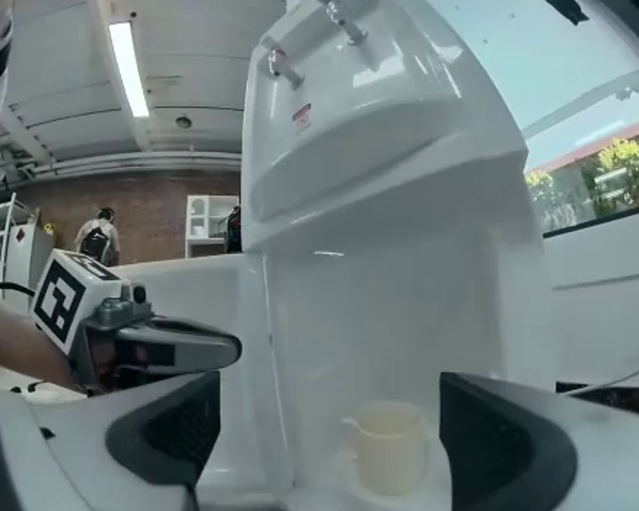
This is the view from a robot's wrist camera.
Looking at the point at x=155, y=189 and the point at x=515, y=266, the camera sits closer to the point at x=515, y=266.
The camera is separated from the point at x=215, y=203 by 332.6 centimetres.
Measured from the camera, the point at x=216, y=264 is 27.5 centimetres away.
Between the point at x=238, y=272 and the point at x=216, y=264, the distance is 3.0 centimetres.
